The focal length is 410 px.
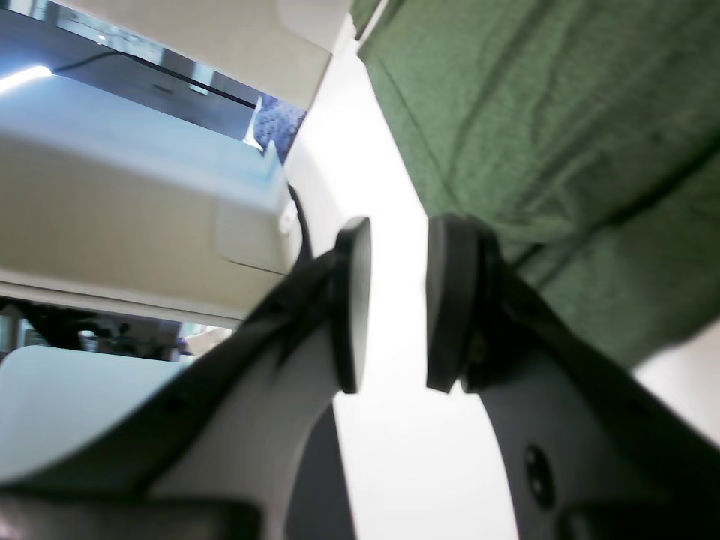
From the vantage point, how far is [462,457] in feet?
0.65

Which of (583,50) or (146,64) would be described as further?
(146,64)

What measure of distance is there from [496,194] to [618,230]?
8.2cm

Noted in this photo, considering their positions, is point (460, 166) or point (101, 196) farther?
point (101, 196)

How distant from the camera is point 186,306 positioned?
448 millimetres

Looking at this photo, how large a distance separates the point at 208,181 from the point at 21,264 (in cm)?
37.0

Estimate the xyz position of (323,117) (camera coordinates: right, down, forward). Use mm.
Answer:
(-52, -231, 631)

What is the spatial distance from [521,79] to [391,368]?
20.1 centimetres

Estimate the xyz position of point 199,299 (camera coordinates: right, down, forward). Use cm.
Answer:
(-16.6, 3.1, 45.6)

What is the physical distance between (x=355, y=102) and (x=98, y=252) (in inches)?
12.86

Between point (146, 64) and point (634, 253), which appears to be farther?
point (146, 64)

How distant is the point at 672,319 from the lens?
4.81 inches

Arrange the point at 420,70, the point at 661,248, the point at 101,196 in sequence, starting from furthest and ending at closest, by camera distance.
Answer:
the point at 101,196 → the point at 420,70 → the point at 661,248

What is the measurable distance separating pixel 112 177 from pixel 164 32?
0.715ft

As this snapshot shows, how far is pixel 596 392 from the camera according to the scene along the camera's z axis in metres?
0.06

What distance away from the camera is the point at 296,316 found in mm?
83

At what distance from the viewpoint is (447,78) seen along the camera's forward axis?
30.9 centimetres

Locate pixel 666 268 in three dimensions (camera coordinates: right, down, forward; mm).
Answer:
(105, 0, 127)

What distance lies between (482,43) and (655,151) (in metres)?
0.18

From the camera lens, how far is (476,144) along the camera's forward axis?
25.1cm

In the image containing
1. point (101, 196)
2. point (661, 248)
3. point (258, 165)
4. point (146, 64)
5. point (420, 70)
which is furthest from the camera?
point (146, 64)

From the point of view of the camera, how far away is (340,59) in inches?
24.36

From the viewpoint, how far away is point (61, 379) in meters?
1.26
